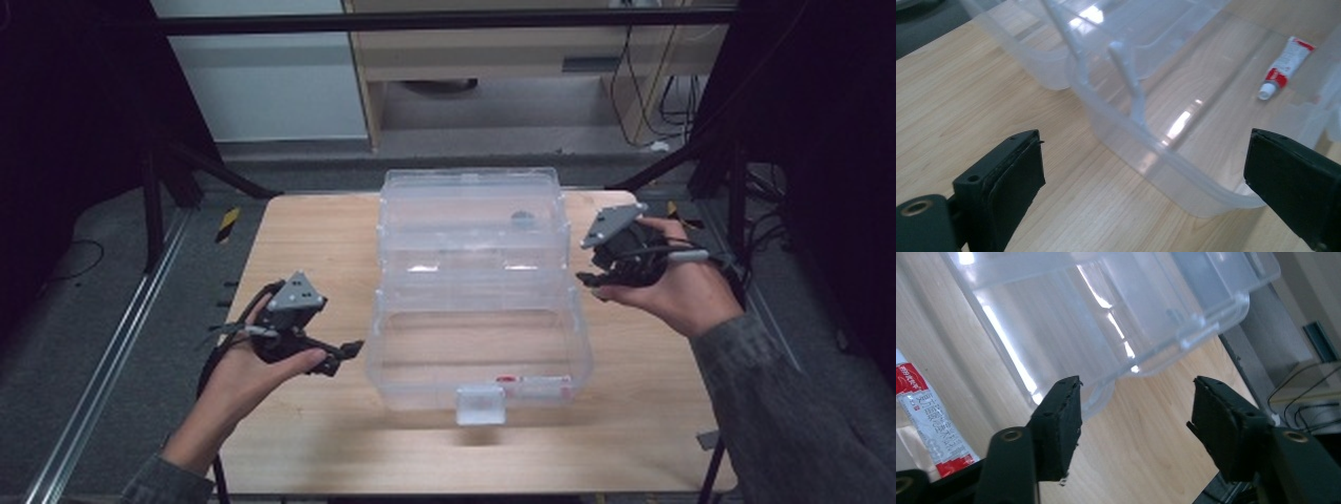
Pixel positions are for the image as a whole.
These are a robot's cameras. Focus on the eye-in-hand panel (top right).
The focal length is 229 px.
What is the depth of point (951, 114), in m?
0.295
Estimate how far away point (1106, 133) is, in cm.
25.2
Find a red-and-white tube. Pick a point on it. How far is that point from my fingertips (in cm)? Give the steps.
Where the fingertips would meet: pixel (1137, 141), depth ≈ 11.4 cm
Red-and-white tube: pixel (1284, 65), depth ≈ 28.7 cm
Ahead = object depth − fingertip depth = 28.7 − 11.4 = 17.3 cm
Right of the fingertips ≈ 20.0 cm
Down from the fingertips ≈ -8.4 cm
Straight-line distance = √(ahead² + right² + down²) = √(17.3² + 20.0² + (-8.4)²) = 27.7 cm
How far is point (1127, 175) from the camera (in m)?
0.244
